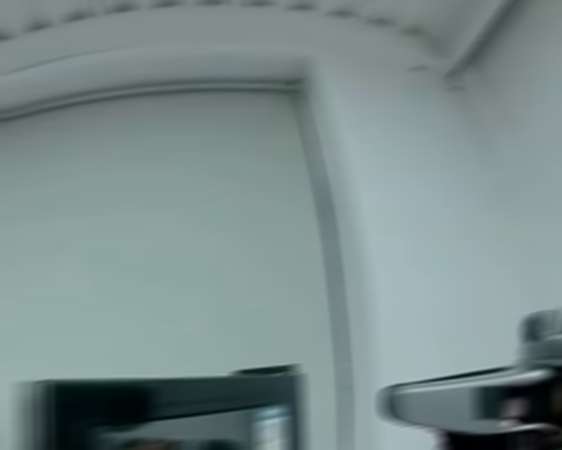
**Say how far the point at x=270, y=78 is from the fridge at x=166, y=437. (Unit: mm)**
Between the point at x=270, y=78 and the fridge at x=166, y=437, the distance is 1896mm.

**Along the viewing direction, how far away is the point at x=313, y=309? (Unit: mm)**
Measured from the camera, the point at x=313, y=309 is 1293mm away.

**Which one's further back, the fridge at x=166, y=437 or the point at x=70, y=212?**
Between the fridge at x=166, y=437 and the point at x=70, y=212, the greater distance from the camera belongs to the point at x=70, y=212.

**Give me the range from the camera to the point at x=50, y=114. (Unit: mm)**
The point at x=50, y=114 is at a depth of 1446mm.

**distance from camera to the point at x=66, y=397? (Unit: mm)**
The distance from the camera to the point at x=66, y=397 is 179mm.

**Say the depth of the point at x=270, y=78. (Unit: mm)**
Measured from the camera, the point at x=270, y=78 is 1811mm away.

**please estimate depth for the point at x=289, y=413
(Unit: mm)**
Along the camera's viewing axis, the point at x=289, y=413 is 409mm out.

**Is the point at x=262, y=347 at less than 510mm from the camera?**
No.

